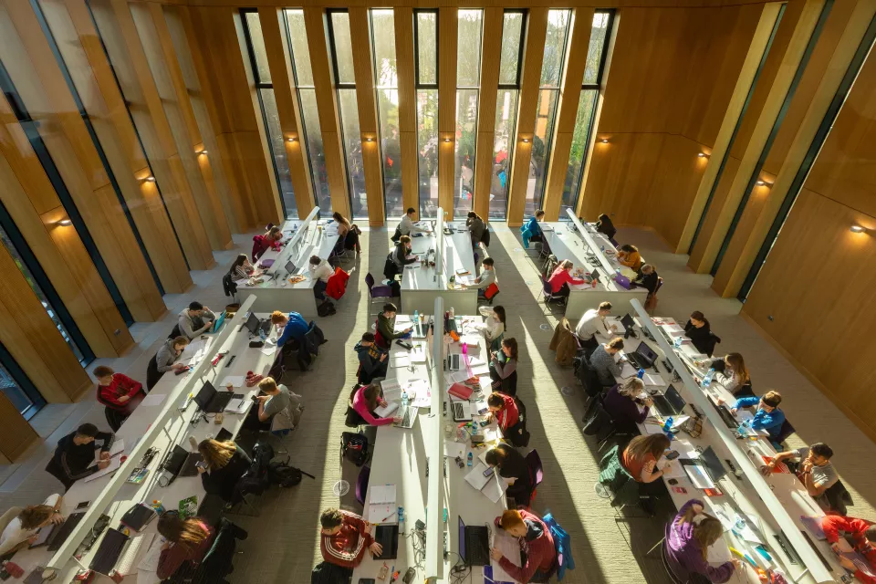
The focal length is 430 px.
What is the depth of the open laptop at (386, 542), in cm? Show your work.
Edge pixels: (386, 524), (386, 559)
Physical size: about 36.9 cm
Size in pixels = 559 - 524 = 35 px
Distance from the camera = focal length * physical size / size in pixels = 430 * 36.9 / 35 = 453.3 cm
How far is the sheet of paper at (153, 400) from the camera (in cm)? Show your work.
Edge pixels: (139, 404), (166, 395)
Physical size: about 40.4 cm
Size in pixels = sqrt((166 - 139)^2 + (404 - 395)^2) = 28 px
Distance from the camera = focal length * physical size / size in pixels = 430 * 40.4 / 28 = 620.4 cm
